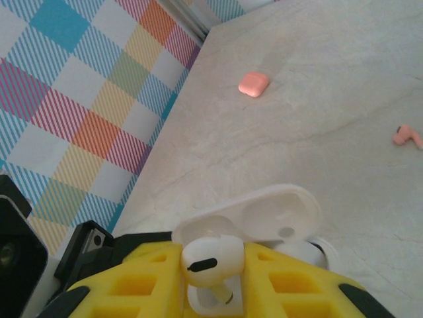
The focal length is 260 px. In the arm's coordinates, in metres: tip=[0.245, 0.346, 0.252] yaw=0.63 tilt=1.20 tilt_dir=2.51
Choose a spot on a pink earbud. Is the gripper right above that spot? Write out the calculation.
Pink earbud: at (405, 136)
Spot straight below the gripper: (212, 258)
Gap right in the image ≈ 0.090 m
Gap up in the image ≈ 0.159 m
Image right, in the arm's axes = (cos(yaw), sin(yaw)) = (cos(0.63), sin(0.63)) = (0.808, 0.589)
Image up, in the arm's axes = (-sin(yaw), cos(yaw)) = (-0.589, 0.808)
Move = gap right × image right + gap up × image up = 0.090 × (0.808, 0.589) + 0.159 × (-0.589, 0.808) = (-0.021, 0.181) m
Goal = tip + move = (0.245, 0.346) + (-0.021, 0.181) = (0.224, 0.527) m
Length of the move = √((-0.021)² + 0.181²) = 0.182 m
Lined up (within 0.02 m)? 0.182 ≥ 0.02, so no
